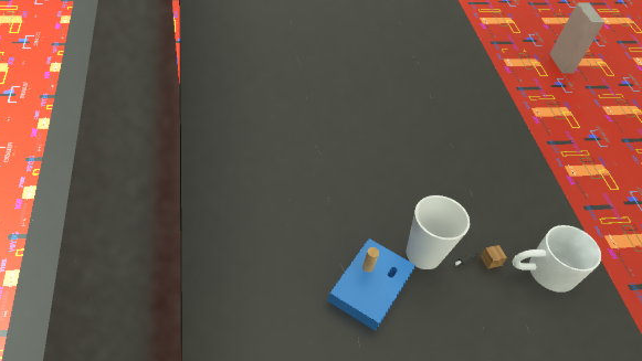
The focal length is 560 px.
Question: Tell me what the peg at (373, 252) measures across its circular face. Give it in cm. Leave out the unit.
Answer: 1.6

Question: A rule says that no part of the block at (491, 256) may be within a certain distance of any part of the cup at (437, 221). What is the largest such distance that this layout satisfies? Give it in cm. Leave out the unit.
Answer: 5.9

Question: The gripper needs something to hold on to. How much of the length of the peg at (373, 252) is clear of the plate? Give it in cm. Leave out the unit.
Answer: 4.0

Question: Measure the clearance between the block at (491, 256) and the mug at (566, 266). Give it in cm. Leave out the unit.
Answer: 1.0

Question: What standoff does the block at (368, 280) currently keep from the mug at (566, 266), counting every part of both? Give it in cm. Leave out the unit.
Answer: 14.4

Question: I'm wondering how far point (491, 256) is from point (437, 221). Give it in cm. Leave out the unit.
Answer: 9.6

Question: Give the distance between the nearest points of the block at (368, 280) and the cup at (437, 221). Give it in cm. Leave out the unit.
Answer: 1.2

